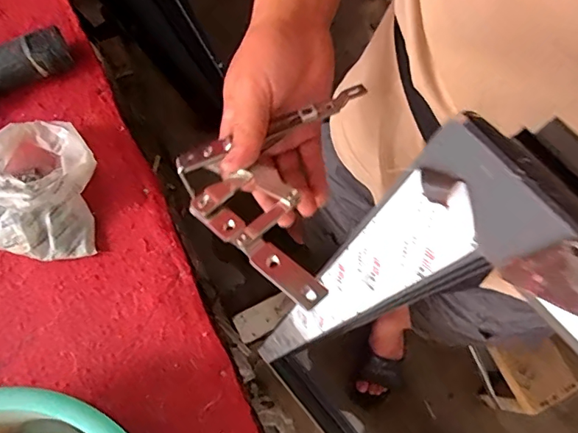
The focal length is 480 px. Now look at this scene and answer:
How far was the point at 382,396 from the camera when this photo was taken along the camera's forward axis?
133.1 cm

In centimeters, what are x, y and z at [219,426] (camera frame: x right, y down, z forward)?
(-7.7, 23.4, 53.1)

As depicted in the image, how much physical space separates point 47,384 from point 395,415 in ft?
3.393

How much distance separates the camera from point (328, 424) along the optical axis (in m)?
1.306

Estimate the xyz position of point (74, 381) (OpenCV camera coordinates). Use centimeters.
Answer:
(-24.3, 18.7, 53.5)

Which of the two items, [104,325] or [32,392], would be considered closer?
[32,392]

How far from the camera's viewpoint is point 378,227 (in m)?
0.266

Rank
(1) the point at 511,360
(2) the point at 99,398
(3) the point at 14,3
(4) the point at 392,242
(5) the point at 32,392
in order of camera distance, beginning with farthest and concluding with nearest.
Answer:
(1) the point at 511,360, (3) the point at 14,3, (2) the point at 99,398, (5) the point at 32,392, (4) the point at 392,242

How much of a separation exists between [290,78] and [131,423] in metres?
0.411

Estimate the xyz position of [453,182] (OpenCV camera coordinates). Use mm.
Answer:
(63, -13, 186)

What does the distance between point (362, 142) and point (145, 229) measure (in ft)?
0.916

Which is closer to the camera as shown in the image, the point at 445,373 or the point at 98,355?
the point at 98,355

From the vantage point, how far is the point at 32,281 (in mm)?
564

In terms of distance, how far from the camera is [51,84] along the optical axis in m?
0.625

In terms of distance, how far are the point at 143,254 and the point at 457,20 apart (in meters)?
0.434

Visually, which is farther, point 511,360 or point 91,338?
point 511,360

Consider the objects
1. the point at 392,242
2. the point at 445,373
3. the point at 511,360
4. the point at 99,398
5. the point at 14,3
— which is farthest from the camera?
the point at 445,373

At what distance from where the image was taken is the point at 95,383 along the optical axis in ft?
1.755

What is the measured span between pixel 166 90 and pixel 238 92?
99.2 cm

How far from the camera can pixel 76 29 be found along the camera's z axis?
0.661 metres

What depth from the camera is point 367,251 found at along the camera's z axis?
30.0 centimetres

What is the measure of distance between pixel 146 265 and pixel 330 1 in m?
0.360

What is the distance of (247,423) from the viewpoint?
53.5 cm
